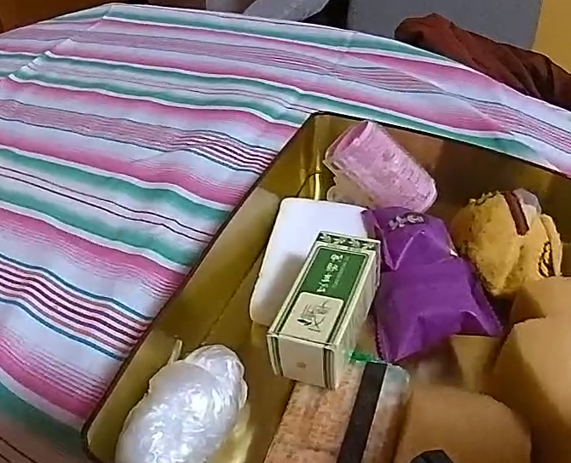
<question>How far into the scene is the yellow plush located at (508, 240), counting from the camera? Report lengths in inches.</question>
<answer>10.9in</answer>
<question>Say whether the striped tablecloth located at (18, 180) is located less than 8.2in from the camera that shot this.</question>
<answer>nope</answer>
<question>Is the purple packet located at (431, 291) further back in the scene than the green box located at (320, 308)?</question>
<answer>yep</answer>
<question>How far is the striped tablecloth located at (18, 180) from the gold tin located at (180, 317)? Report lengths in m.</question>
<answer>0.226m</answer>
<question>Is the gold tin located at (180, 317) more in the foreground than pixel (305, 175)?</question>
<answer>yep</answer>
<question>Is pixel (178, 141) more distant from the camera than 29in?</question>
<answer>nope</answer>
